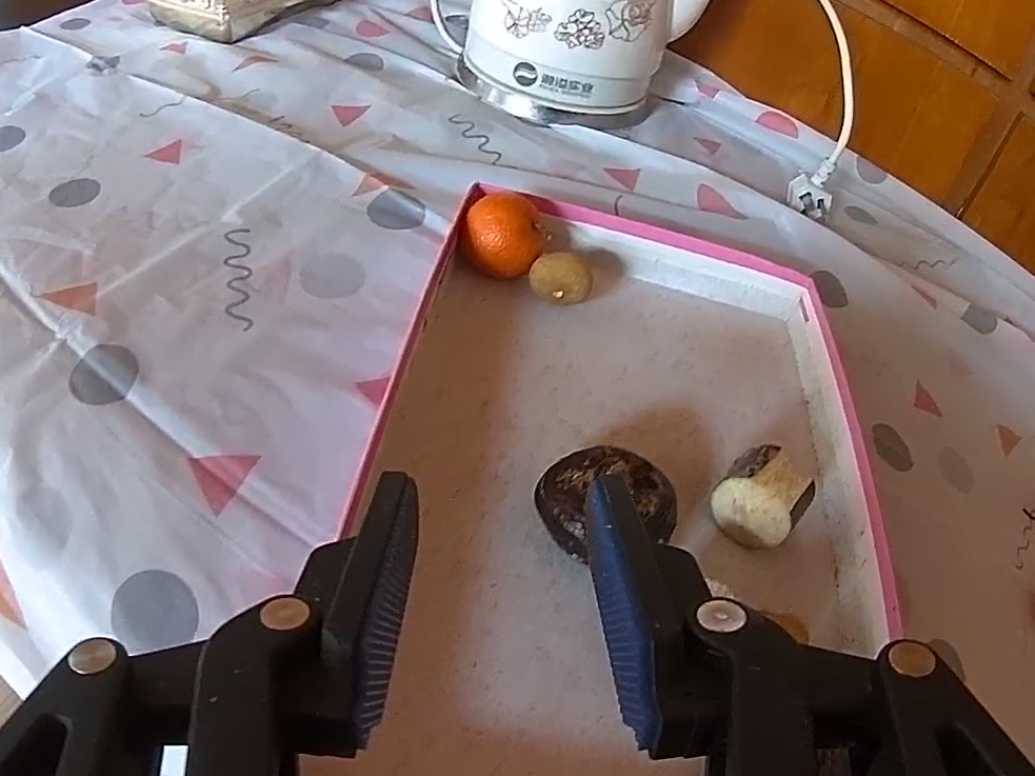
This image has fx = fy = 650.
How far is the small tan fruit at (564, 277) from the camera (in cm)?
28.1
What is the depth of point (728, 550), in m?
0.217
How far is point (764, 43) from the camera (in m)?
0.474
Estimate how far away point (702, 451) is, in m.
0.250
